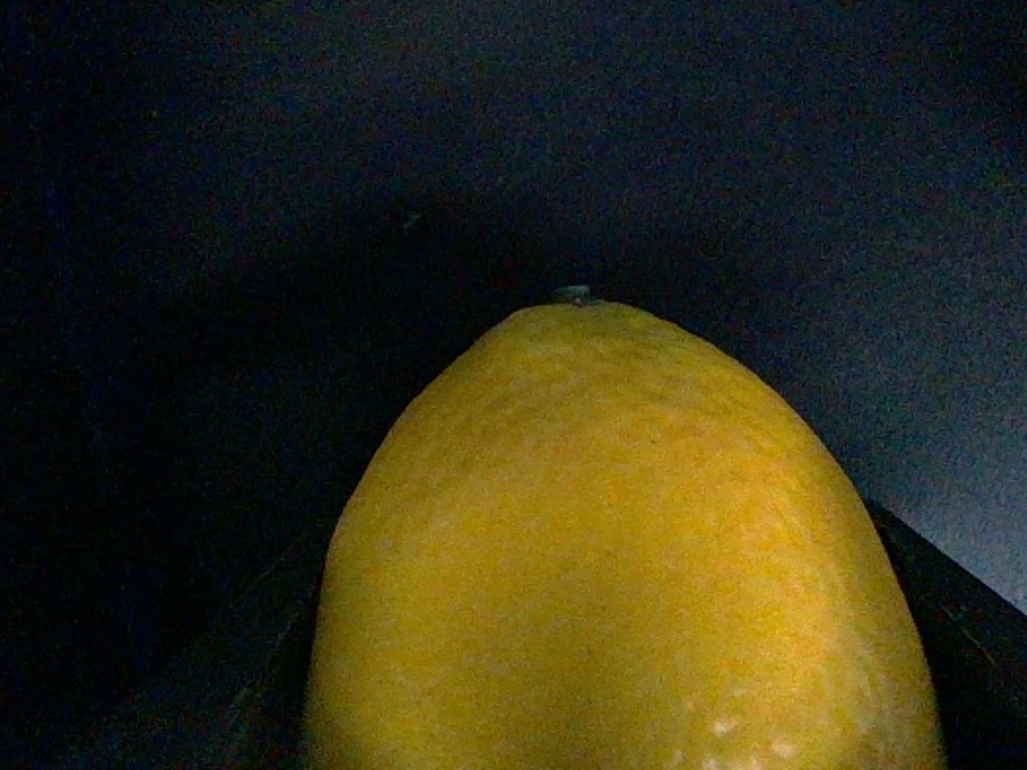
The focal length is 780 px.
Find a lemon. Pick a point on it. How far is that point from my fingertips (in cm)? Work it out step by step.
Where the fingertips would meet: pixel (606, 527), depth ≈ 10.0 cm
Lemon: pixel (604, 559), depth ≈ 6.4 cm
Forward = object depth − fingertip depth = 6.4 − 10.0 = -3.6 cm
Right of the fingertips ≈ -0.3 cm
Down from the fingertips ≈ -0.6 cm
Distance = √(forward² + right² + down²) = √((-3.6)² + (-0.3)² + (-0.6)²) = 3.7 cm
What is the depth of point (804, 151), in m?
0.118
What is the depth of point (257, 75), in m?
0.126
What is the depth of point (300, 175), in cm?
12.4
